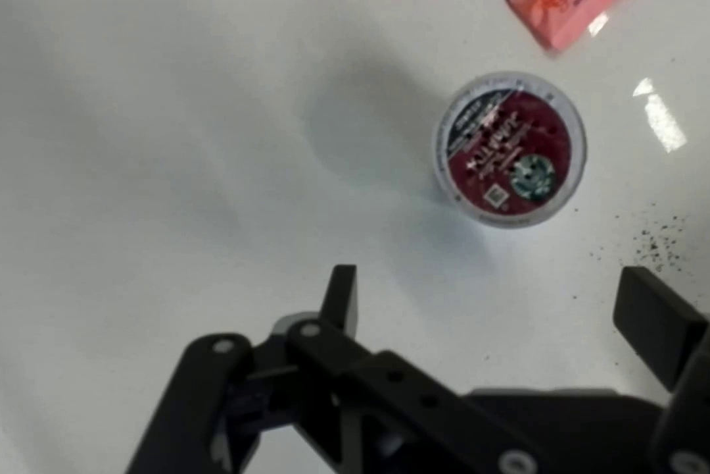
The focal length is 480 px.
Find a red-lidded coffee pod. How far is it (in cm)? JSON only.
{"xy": [509, 142], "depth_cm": 16.0}
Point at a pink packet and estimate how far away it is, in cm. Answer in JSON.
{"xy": [556, 25], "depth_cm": 19.7}
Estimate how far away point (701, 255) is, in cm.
20.2
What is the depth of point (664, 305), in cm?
13.3
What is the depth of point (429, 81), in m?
0.202
